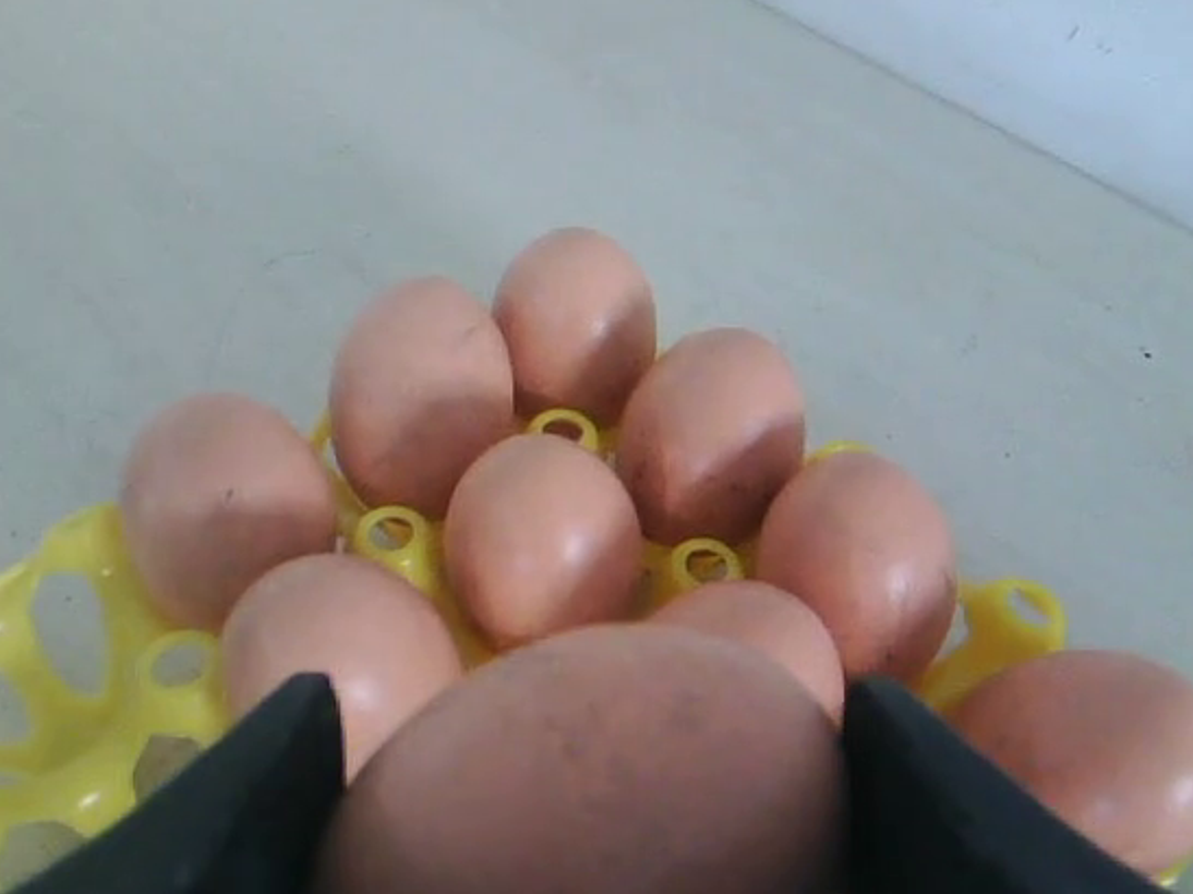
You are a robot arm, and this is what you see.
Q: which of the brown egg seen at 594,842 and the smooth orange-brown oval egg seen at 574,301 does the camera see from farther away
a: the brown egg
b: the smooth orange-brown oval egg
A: b
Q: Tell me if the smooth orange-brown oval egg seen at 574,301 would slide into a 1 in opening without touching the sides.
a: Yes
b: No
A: b
